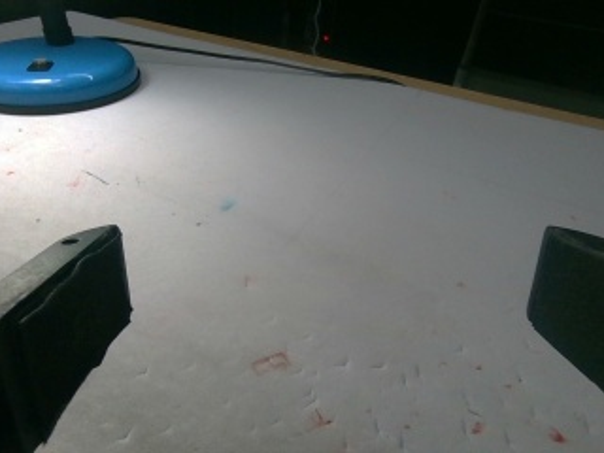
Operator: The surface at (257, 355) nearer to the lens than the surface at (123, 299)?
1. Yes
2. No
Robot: 2. No
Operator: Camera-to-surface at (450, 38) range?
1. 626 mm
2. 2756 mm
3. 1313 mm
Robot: 3. 1313 mm
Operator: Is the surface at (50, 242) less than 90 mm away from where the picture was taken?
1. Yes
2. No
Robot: 2. No
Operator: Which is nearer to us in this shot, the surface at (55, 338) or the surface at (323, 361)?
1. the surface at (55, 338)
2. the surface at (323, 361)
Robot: 1. the surface at (55, 338)
